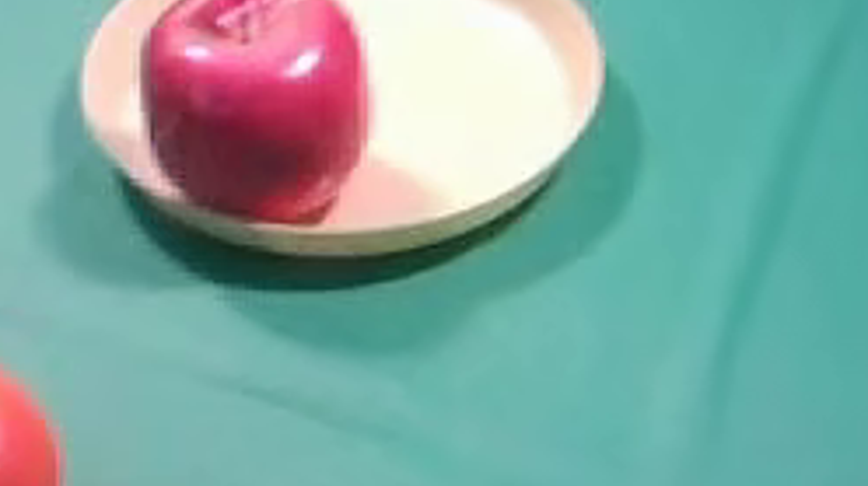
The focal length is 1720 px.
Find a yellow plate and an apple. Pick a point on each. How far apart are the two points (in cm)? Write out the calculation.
Yellow plate: at (488, 68), depth ≈ 64.8 cm
Apple: at (253, 64), depth ≈ 53.6 cm
Difference across the image ≈ 7.3 cm
Depth difference = 64.8 − 53.6 = 11.2 cm
Straight-line distance = √(difference across the image² + depth difference²) = √(7.3² + 11.2²) = 13.4 cm
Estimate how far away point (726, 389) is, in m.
0.539
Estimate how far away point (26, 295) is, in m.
0.561
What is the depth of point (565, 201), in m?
0.600
